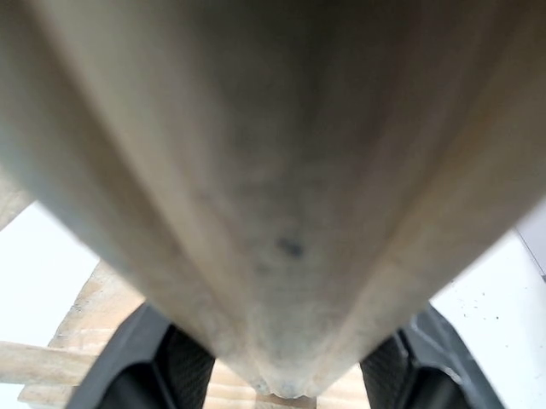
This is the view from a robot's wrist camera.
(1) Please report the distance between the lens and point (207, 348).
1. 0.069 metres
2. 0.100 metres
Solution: 1
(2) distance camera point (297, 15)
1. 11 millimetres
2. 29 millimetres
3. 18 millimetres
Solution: 2
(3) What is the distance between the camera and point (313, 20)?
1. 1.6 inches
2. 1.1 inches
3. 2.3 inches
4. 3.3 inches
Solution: 2
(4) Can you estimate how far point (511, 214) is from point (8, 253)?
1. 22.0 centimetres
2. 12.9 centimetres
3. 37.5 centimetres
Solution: 3
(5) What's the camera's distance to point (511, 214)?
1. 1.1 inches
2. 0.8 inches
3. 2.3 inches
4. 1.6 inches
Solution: 4
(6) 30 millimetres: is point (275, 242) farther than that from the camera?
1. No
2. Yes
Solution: 2
